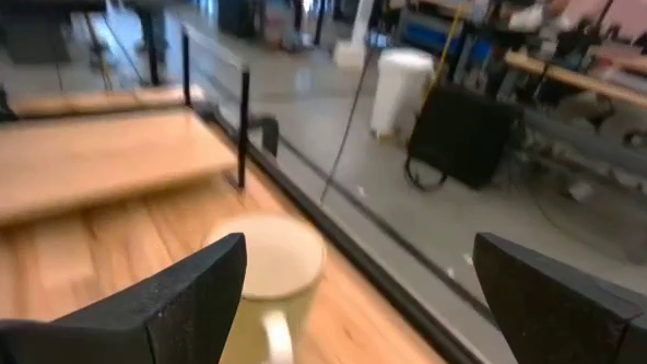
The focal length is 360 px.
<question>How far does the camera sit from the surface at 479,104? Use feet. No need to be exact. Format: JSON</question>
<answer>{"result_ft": 7}</answer>
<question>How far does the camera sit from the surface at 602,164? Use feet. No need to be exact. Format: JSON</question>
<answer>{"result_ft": 8}</answer>
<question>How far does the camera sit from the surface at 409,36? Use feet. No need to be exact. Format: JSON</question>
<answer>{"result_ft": 12}</answer>
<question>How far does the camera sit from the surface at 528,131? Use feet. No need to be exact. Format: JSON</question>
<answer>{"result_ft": 9}</answer>
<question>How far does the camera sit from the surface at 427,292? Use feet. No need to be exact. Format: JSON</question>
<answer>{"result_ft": 5}</answer>
